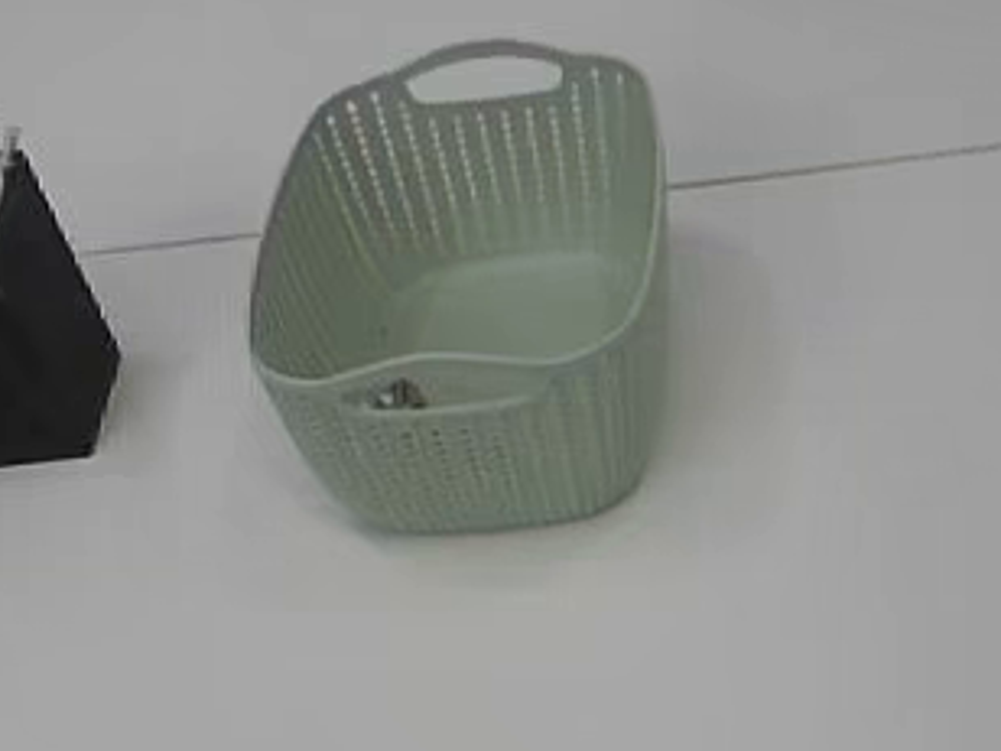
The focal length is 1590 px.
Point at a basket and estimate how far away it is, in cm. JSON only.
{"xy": [472, 303], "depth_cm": 71.9}
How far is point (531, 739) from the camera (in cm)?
55.4
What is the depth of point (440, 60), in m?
0.695
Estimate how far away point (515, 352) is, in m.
0.691
